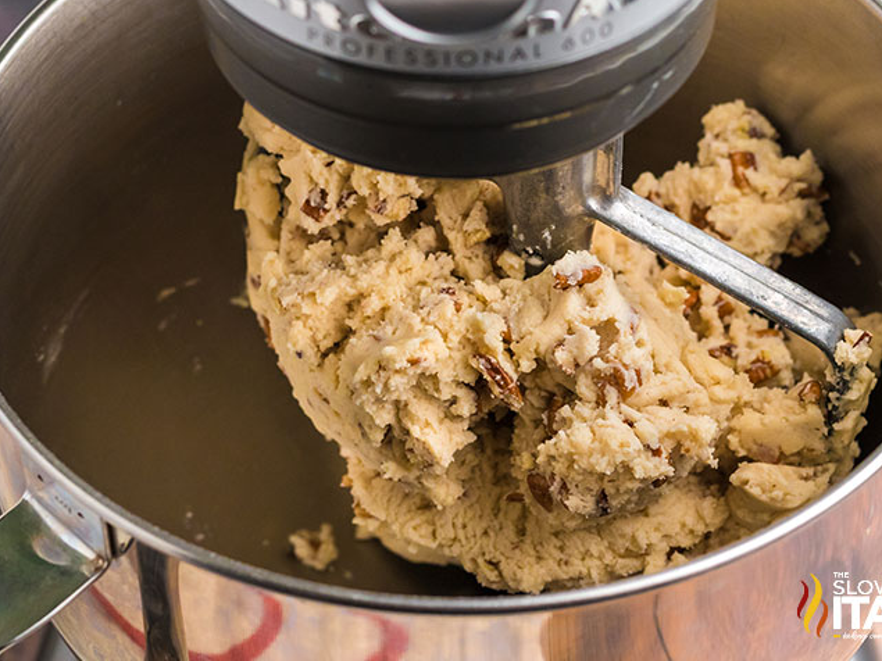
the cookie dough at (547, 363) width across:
0.148 metres
